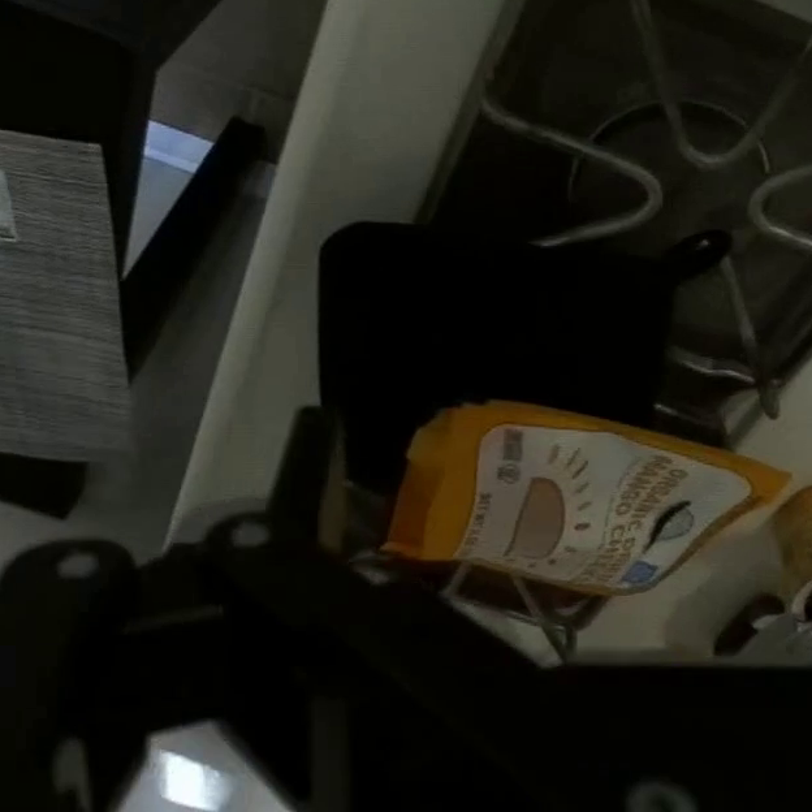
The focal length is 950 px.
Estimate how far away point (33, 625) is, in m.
0.098
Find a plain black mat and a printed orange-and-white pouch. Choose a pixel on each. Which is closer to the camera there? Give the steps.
Plain black mat: pixel (491, 324), depth ≈ 45.3 cm
Printed orange-and-white pouch: pixel (574, 500), depth ≈ 51.1 cm
Depths: 45.3 < 51.1
Closer to the camera: plain black mat
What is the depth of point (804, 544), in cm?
52.8
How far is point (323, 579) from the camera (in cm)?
10.6
